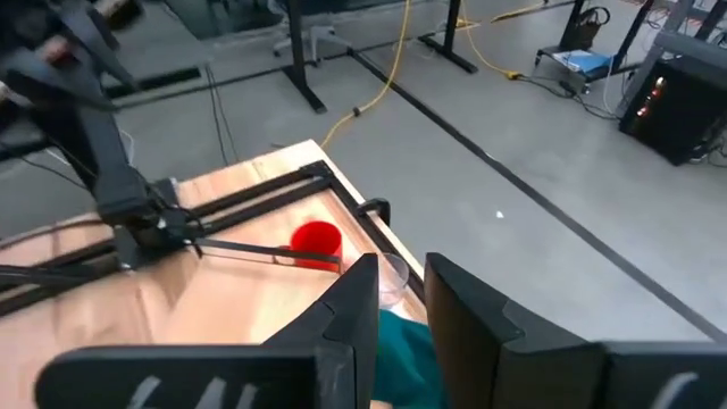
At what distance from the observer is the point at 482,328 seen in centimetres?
6.5

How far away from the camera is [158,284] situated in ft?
2.153

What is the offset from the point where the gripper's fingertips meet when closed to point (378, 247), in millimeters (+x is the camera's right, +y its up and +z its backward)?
(7, -64, -612)

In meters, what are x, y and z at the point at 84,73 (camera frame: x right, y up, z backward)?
(-0.266, 0.122, -0.339)

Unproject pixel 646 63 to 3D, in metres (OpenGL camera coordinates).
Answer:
(1.909, 0.977, -2.515)

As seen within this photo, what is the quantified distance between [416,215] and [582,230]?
881mm

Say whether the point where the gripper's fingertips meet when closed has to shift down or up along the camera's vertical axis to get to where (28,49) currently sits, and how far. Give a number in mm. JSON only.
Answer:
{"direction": "up", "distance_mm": 159}

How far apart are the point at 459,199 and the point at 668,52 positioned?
5.878 ft

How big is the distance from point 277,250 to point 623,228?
2.092 meters

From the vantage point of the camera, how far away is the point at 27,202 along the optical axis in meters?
1.995

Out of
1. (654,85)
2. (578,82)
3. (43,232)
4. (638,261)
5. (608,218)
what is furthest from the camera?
(578,82)

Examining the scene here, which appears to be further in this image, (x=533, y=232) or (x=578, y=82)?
(x=578, y=82)

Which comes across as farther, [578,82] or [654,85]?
[578,82]

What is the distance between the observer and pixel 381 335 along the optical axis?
1.832 ft

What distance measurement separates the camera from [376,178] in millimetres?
2183

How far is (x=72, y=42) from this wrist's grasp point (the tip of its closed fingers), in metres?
0.404

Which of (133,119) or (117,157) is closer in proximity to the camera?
(117,157)

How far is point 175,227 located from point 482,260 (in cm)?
144.3

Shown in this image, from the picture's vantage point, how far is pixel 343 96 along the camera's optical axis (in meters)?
2.849

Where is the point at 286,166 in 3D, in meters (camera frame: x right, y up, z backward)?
(-0.199, 0.092, -0.885)

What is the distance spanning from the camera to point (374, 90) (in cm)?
293.4

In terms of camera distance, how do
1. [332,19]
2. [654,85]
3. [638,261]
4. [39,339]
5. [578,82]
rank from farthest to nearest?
[332,19]
[578,82]
[654,85]
[638,261]
[39,339]

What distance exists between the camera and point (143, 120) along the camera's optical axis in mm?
2541

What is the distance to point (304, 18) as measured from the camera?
10.392ft

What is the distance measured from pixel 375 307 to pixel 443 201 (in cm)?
202.6

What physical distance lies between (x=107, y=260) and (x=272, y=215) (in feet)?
1.001

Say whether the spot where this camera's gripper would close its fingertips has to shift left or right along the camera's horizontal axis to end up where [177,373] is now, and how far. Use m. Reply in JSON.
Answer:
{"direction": "left", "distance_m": 0.029}
